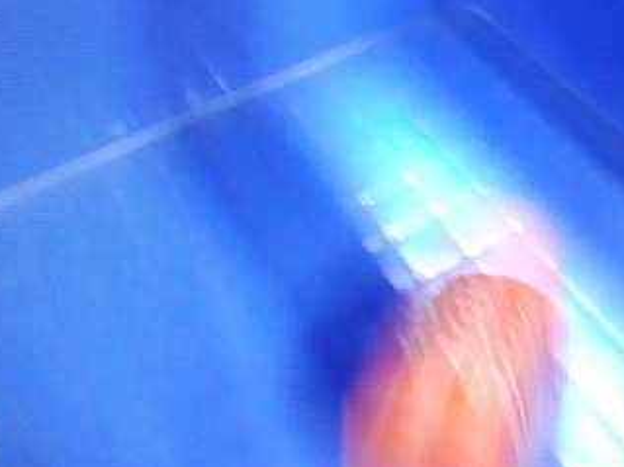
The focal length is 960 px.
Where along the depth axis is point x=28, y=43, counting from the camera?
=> 38.2 centimeters.
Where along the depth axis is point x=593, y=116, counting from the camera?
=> 38.5 centimeters.
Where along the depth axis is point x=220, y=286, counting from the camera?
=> 37.0 centimeters.
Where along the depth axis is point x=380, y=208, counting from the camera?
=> 38.4 centimeters.
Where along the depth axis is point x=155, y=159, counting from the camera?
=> 41.5 centimeters.
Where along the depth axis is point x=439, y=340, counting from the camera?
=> 30.7 centimeters.
